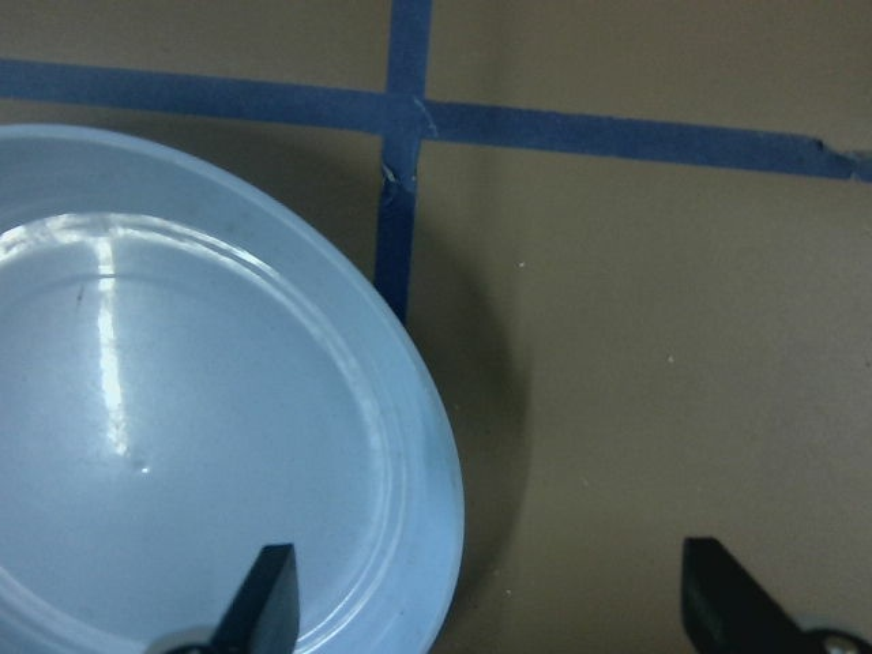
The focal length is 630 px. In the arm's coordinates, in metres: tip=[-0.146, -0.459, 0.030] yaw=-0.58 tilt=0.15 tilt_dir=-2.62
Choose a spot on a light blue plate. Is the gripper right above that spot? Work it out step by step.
Light blue plate: at (215, 395)
Where the gripper would land: (486, 497)
Error right in the image ≈ -0.079 m
Error up in the image ≈ 0.033 m
Image right, in the arm's axes = (cos(yaw), sin(yaw)) = (cos(-0.58), sin(-0.58)) = (0.836, -0.548)
Image up, in the arm's axes = (-sin(yaw), cos(yaw)) = (0.548, 0.836)
Move = error right × image right + error up × image up = -0.079 × (0.836, -0.548) + 0.033 × (0.548, 0.836) = (-0.048, 0.071) m
Goal = tip + move = (-0.146, -0.459) + (-0.048, 0.071) = (-0.194, -0.388) m
Length of the move = √((-0.048)² + 0.071²) = 0.086 m
Lined up (within 0.02 m)? 0.086 ≥ 0.02, so no
